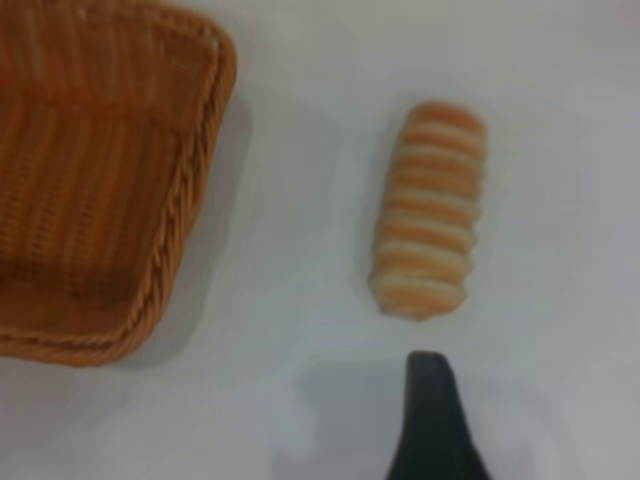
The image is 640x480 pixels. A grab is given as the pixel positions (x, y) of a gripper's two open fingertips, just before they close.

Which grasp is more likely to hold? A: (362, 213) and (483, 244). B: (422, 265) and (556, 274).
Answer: A

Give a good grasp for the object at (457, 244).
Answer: [[362, 201], [487, 227]]

